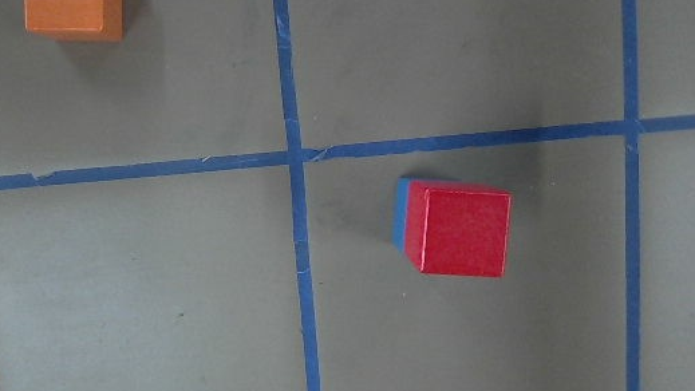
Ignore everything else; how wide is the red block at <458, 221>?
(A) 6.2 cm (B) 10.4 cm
A
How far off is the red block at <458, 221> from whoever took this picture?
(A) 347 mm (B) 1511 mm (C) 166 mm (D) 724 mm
A
